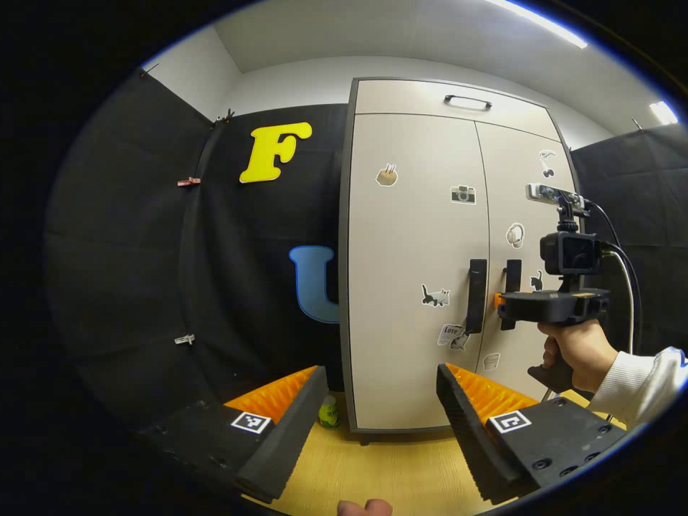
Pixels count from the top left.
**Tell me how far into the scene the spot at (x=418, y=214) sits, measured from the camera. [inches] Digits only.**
15.0

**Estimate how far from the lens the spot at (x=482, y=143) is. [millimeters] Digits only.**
353

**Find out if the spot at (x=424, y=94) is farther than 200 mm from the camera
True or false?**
true

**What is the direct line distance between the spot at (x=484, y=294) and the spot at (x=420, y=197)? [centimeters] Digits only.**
22.6

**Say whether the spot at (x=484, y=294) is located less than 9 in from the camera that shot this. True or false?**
false

